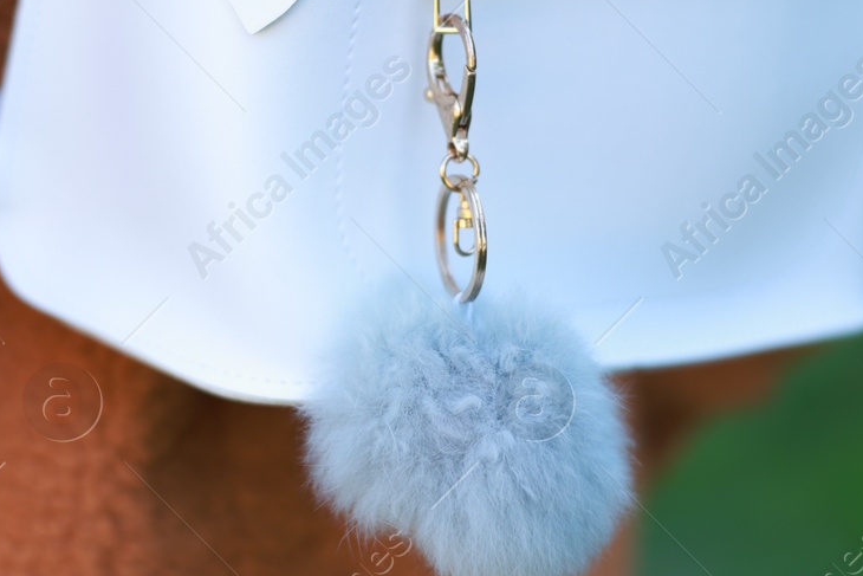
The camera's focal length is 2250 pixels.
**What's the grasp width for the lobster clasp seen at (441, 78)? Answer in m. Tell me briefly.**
Best guess: 0.011 meters.

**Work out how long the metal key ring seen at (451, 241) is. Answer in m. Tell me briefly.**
0.031 meters end to end.

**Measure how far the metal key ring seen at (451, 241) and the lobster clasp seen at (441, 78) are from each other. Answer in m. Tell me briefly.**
About 0.046 meters, straight-line.

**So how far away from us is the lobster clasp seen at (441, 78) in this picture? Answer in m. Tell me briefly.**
Approximately 0.562 meters.

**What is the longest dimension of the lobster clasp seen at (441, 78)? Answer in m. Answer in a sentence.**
I'd guess 0.034 meters.

